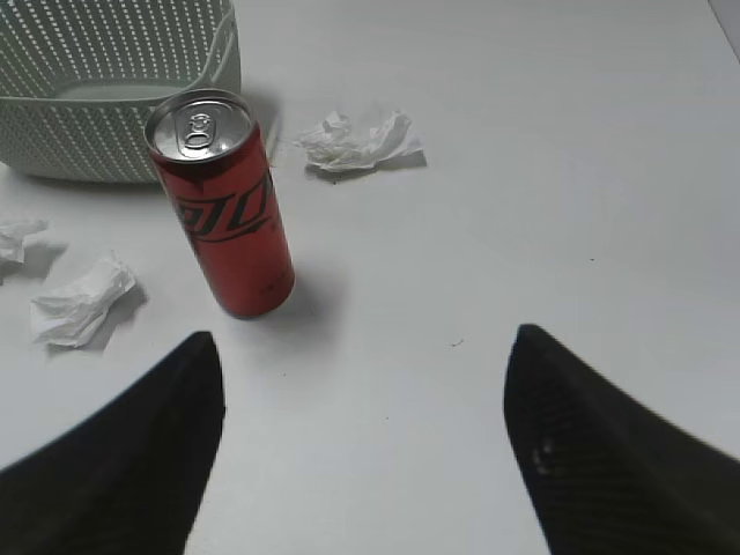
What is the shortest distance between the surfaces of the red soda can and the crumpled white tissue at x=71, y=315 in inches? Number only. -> 2.3
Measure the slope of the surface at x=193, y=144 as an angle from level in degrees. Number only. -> 5
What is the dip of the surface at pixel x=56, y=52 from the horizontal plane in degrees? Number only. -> 83
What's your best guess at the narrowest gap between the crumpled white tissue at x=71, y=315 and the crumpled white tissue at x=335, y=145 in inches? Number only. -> 6.1
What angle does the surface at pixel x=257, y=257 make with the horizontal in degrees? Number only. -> 88
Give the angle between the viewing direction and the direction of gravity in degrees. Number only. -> 35
